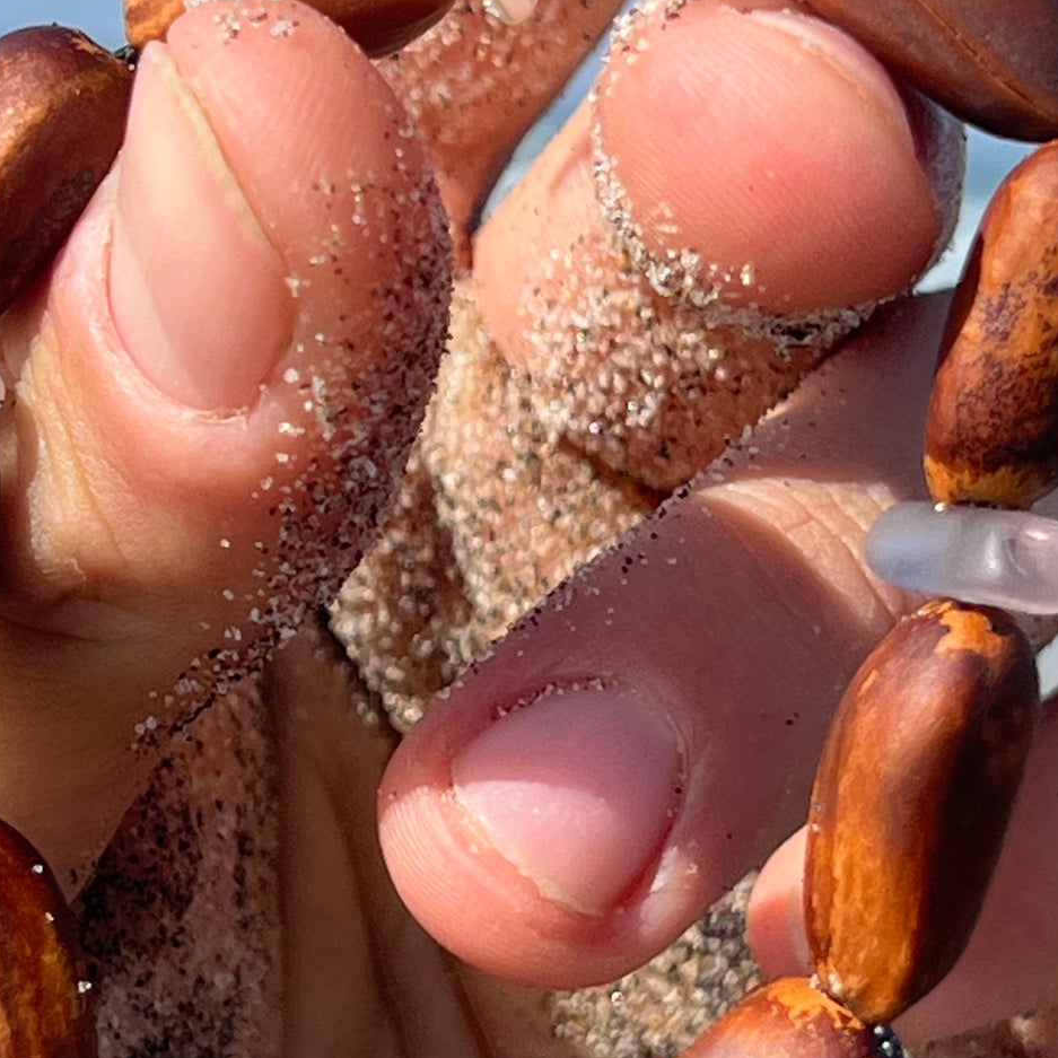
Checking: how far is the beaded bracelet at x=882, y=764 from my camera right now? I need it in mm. approximately 160 mm
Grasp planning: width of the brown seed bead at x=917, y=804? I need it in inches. approximately 0.4 in
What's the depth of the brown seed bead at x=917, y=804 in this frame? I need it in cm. approximately 16.0 cm
